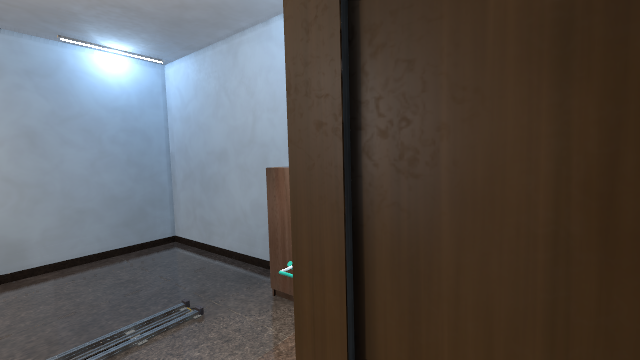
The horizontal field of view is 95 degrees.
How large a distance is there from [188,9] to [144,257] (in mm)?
3117

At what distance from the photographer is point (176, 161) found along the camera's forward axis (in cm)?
452.7

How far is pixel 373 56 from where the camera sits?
65.7 cm

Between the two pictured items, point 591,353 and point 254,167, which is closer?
point 591,353

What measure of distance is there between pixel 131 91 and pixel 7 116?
4.372 ft

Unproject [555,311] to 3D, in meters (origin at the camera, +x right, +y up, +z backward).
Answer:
(0.394, -0.220, -0.495)

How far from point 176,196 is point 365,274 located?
4.55 m

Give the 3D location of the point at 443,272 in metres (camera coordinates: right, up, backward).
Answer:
(0.251, -0.188, -0.601)

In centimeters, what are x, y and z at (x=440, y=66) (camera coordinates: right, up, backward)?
(23.4, 22.1, -57.4)

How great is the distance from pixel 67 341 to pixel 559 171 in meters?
3.01

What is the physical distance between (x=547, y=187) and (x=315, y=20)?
57.9 cm

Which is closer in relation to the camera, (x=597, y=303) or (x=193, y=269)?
(x=597, y=303)

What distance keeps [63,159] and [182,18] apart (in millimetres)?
2286

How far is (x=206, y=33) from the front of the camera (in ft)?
11.27

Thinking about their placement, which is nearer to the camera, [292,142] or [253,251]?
[292,142]

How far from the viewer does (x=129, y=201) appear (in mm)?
4190

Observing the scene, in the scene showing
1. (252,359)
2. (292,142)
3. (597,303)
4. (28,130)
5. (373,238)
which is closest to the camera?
(597,303)

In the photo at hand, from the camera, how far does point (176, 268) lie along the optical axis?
3541mm

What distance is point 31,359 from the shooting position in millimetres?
1952

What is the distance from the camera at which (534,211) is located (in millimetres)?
502

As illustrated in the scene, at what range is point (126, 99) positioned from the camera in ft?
13.55

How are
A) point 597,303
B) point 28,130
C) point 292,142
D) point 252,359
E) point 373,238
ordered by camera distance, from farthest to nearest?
point 28,130
point 252,359
point 292,142
point 373,238
point 597,303

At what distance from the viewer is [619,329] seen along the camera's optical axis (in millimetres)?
449
